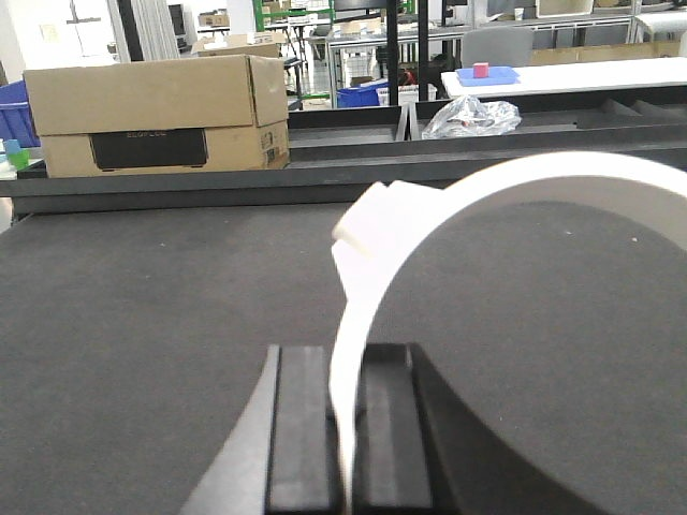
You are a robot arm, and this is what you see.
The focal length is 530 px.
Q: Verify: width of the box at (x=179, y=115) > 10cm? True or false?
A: True
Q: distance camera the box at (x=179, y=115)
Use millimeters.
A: ~1028mm
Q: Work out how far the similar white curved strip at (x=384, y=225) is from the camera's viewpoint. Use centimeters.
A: ~14.1cm
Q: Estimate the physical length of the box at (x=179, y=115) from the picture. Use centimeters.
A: ~49.1cm
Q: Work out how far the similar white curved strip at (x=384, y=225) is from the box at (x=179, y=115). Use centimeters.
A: ~97.3cm
